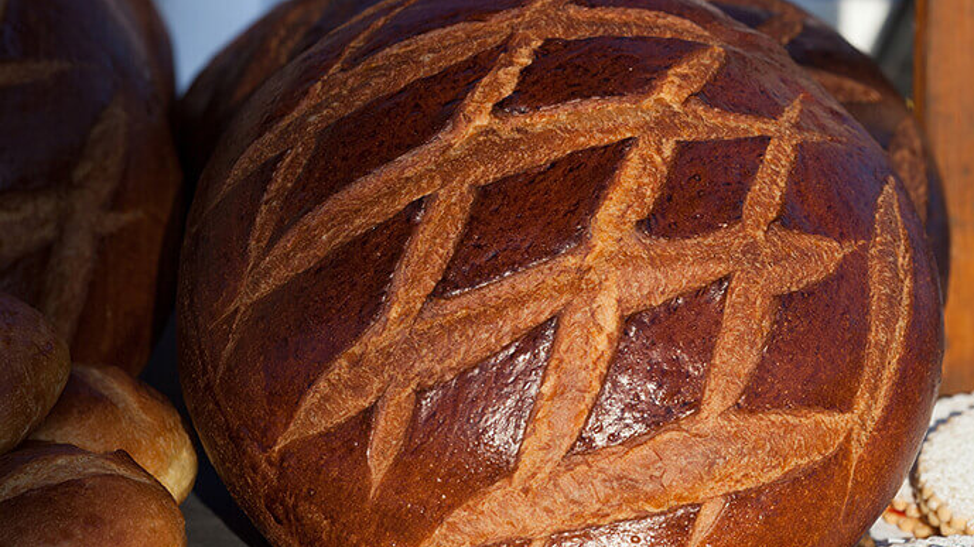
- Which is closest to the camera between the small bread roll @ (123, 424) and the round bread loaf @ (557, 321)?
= round bread loaf
